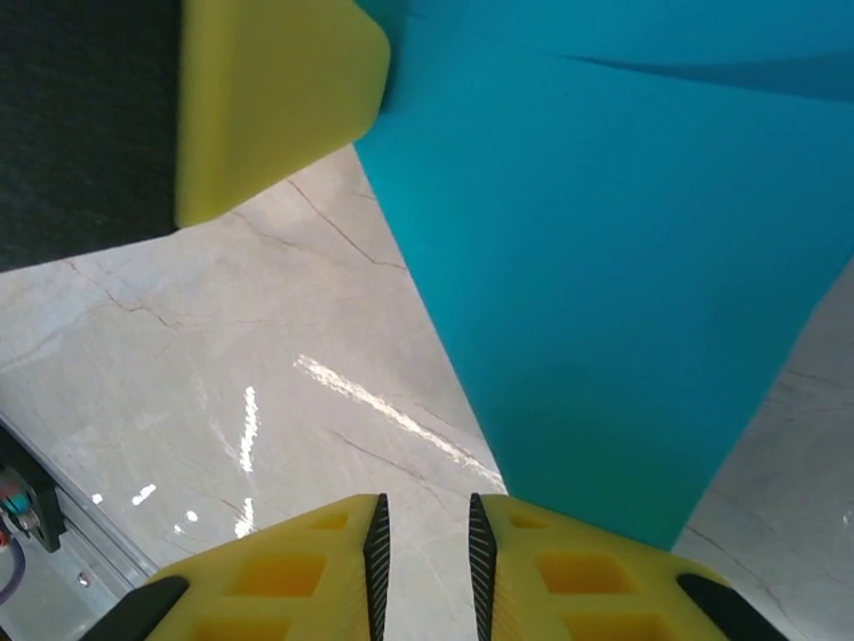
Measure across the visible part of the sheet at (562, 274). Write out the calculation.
Actual size ≈ 6.2 cm
Edge pixels: (411, 274), (839, 274)
Size in pixels = 839 − 411 = 428 px
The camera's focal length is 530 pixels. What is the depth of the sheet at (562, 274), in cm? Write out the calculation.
Depth = focal length × actual size ÷ size in pixels = 530 × 6.2 ÷ 428 = 7.7 cm
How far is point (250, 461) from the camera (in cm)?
15.9
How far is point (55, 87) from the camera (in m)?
0.05
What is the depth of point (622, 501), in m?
0.09
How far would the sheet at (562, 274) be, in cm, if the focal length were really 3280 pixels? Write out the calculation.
Depth = focal length × actual size ÷ size in pixels = 3280 × 6.2 ÷ 428 = 47.5 cm
